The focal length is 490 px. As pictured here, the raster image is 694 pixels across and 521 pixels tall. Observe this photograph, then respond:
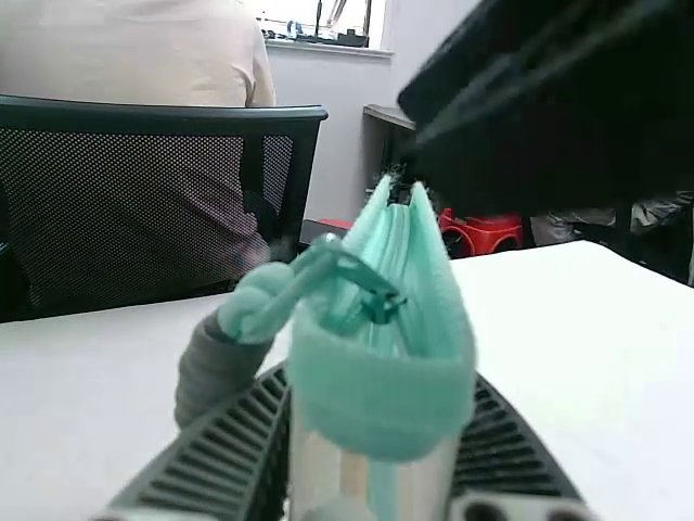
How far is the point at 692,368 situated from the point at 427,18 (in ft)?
7.850

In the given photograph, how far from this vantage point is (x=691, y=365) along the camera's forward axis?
0.388m

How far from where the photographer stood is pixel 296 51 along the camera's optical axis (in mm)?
2225

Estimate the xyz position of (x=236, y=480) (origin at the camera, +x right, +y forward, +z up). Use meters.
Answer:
(-0.019, 0.083, -0.036)

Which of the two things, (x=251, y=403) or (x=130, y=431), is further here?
(x=130, y=431)

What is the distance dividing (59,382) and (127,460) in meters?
0.119

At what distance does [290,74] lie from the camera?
2.244m

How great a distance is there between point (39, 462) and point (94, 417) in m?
0.046

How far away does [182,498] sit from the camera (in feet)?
0.259

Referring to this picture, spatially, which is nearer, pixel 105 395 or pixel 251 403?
pixel 251 403

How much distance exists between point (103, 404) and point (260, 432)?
33.5 cm

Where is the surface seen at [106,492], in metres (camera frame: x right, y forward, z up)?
(-0.148, 0.302, -0.140)

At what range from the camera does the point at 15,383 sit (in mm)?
397

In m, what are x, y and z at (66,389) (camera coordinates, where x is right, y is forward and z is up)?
(-0.222, 0.389, -0.098)

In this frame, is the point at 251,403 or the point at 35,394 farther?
the point at 35,394

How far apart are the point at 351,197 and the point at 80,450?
7.629 ft

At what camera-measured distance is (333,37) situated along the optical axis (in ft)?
7.512

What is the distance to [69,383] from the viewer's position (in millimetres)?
395

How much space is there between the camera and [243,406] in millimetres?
97

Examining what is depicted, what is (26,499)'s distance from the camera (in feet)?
0.977
